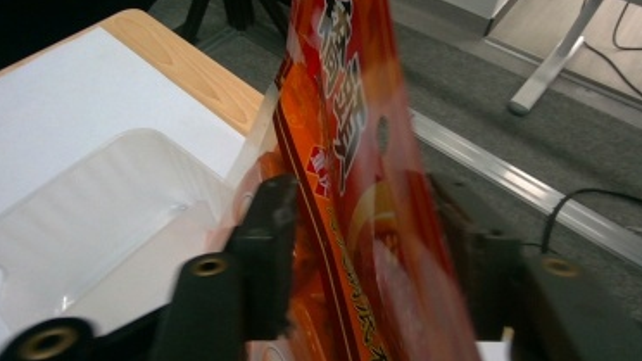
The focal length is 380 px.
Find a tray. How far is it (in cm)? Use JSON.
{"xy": [92, 216], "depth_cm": 27.5}
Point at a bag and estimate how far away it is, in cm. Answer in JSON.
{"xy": [351, 164], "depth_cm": 9.5}
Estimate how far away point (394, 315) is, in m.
0.091
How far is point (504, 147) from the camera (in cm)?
116.9
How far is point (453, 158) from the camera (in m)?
1.152
